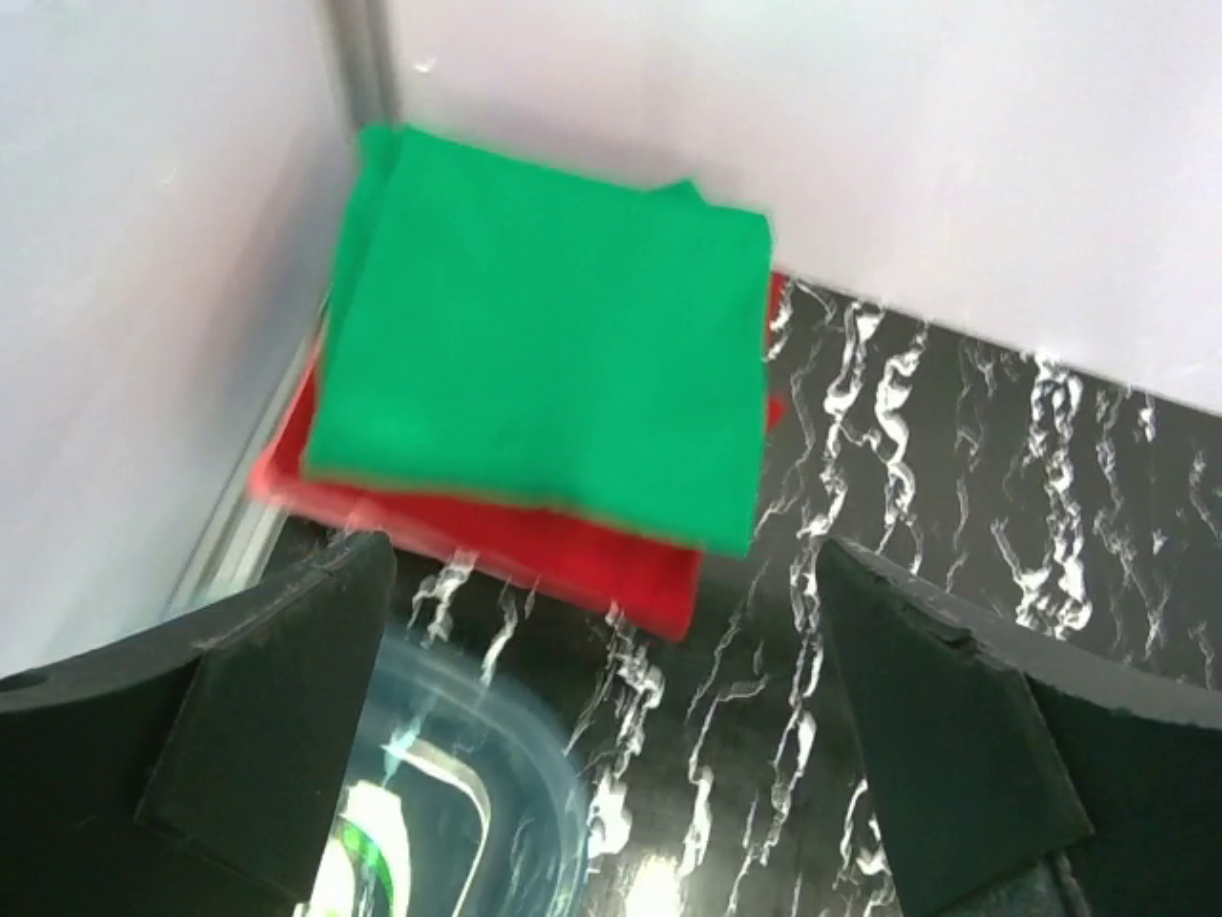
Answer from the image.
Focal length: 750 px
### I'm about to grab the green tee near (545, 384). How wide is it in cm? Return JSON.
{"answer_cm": 22.7}

